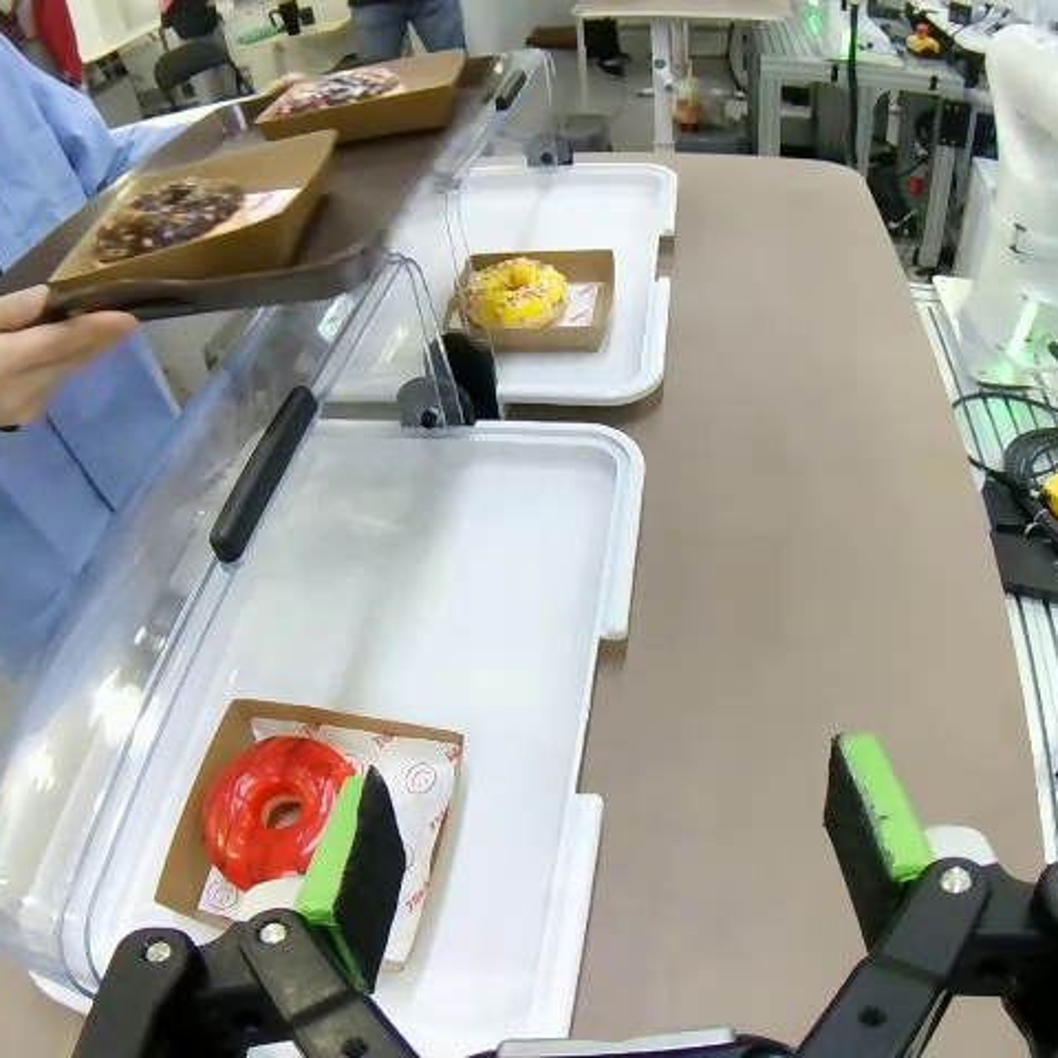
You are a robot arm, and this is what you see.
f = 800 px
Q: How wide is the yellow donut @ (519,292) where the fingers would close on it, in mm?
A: Something like 92 mm.
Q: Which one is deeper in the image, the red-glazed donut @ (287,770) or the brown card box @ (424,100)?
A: The brown card box is deeper.
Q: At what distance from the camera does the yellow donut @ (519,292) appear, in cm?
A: Approximately 70.7 cm.
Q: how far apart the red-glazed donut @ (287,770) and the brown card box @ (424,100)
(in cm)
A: Looks like 43.1 cm.
